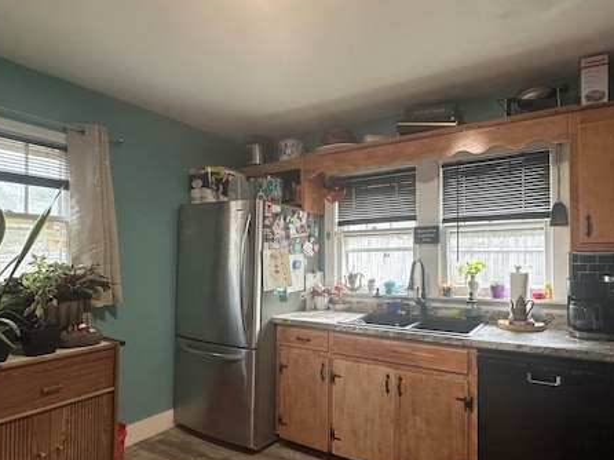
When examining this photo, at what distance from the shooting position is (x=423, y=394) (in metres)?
1.96

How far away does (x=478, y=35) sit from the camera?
1.83m

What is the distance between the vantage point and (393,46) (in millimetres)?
1961

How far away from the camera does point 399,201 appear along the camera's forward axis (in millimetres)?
2892

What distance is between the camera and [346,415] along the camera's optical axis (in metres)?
2.24

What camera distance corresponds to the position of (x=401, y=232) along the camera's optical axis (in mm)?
2880

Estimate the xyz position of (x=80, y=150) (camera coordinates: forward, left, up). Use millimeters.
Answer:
(2479, 1440, 495)

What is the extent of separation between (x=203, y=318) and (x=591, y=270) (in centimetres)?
266

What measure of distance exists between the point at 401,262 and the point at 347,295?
53 centimetres

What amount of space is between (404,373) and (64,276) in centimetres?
197

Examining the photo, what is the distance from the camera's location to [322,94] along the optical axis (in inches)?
102

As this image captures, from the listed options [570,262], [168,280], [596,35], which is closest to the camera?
[596,35]

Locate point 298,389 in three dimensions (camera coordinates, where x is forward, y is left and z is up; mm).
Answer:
(2474, 52, -1130)

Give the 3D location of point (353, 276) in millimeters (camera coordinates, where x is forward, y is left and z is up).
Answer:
(3011, -407, -403)

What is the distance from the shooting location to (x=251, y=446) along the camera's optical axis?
2.41m

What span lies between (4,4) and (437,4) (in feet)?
6.38

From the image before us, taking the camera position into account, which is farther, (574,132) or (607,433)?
(574,132)

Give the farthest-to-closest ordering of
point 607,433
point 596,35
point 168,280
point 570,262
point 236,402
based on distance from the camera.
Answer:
point 168,280 → point 236,402 → point 570,262 → point 596,35 → point 607,433

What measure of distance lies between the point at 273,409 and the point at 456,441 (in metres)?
1.31

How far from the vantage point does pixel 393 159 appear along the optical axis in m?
2.52

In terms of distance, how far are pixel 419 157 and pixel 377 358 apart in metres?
1.36

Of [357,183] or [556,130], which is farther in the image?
[357,183]

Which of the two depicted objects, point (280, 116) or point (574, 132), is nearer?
point (574, 132)
